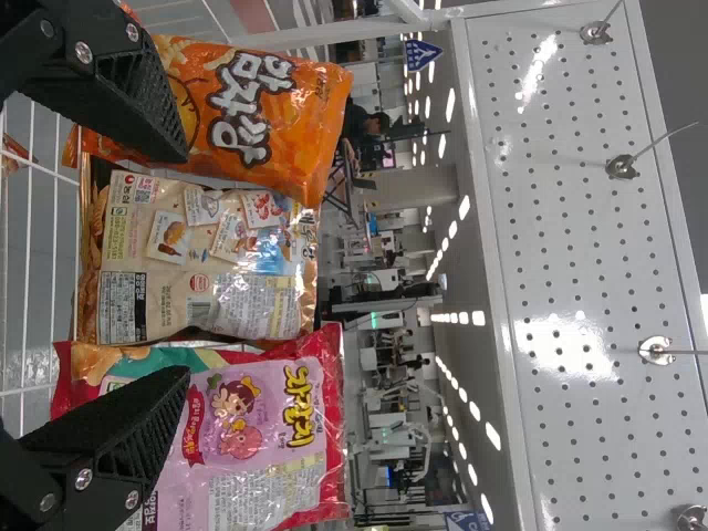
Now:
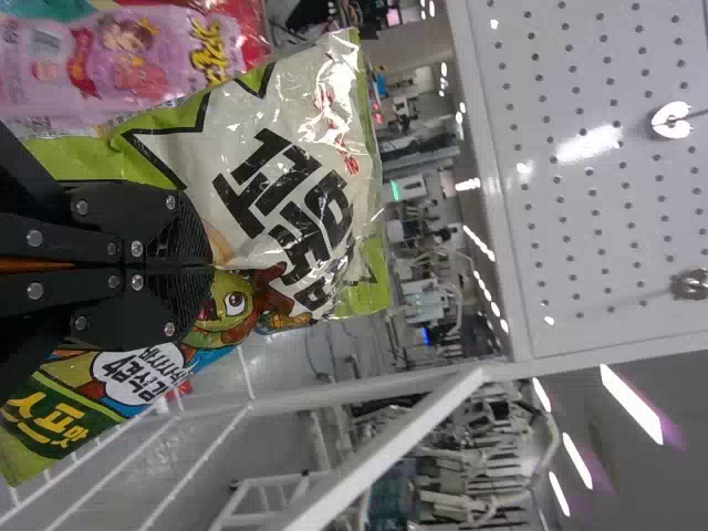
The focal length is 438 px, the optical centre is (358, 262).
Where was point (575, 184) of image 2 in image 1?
out of view
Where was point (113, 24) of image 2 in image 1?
[222, 384]
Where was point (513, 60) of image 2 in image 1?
[553, 436]
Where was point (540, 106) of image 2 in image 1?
[575, 481]
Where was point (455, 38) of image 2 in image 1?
[505, 409]
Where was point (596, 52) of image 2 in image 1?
[623, 442]
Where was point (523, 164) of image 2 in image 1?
out of view
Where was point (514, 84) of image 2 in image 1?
[554, 457]
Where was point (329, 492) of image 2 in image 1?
out of view
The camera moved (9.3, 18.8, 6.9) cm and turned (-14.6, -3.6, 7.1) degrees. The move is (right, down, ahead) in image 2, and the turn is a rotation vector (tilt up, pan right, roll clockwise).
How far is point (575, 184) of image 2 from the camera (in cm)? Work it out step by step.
Same point in image 1: out of view, so can't triangulate
Depth ≈ 33.9 cm
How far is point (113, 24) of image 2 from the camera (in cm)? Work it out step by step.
Same point in image 1: (222, 384)
Lens distortion: small
Without the rotation = (222, 384) rotated by (14.6, 3.6, -7.1) degrees = (265, 282)
Parallax in y = 282 − 24 = 258 px
Pixels from centre = 282 − 262 = 20 px
Depth = (focal length × move down − pixels from centre × move ahead) ÷ parallax = (438 × 18.8 − 20 × 6.9) ÷ 258 = (8234.4 − 138) ÷ 258 = 8096.4 ÷ 258 = 31.4 cm
